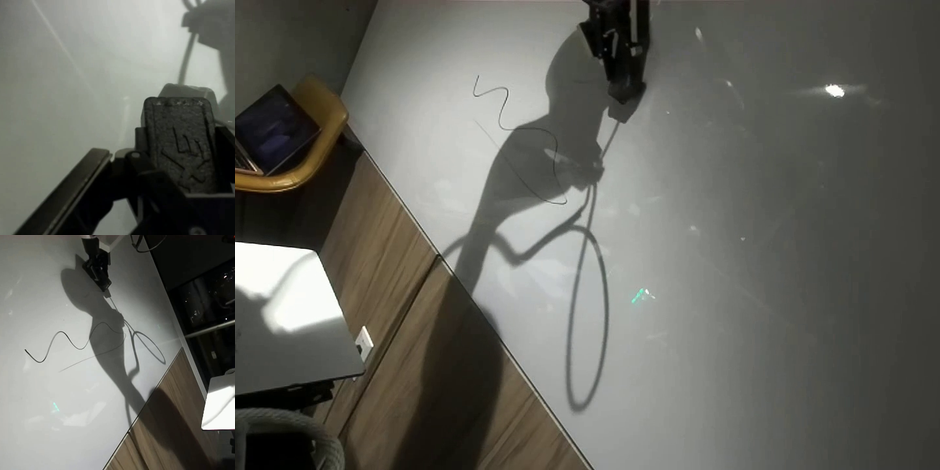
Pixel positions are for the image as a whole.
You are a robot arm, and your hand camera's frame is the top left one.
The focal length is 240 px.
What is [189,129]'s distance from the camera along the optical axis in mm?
151

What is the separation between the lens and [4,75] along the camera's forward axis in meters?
0.466

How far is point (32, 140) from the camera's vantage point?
0.415 m

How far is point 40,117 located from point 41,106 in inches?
0.81

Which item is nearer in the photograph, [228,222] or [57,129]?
[228,222]

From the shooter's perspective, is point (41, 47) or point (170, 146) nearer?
point (170, 146)

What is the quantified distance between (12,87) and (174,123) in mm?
379

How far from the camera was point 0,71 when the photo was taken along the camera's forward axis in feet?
1.544

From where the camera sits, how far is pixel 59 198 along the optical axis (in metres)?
0.094

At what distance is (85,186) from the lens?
10.0 centimetres

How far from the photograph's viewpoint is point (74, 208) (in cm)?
8.8

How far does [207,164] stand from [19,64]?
42.2cm

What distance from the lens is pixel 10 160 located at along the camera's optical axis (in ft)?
1.357

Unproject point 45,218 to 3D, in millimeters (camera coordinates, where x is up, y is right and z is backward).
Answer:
(-34, -24, -84)

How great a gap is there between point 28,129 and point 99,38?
0.203 metres

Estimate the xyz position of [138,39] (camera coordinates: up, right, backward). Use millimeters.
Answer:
(140, 37, -426)

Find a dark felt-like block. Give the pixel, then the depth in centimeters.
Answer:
[180, 113], 15.9 centimeters

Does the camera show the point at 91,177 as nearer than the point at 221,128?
Yes
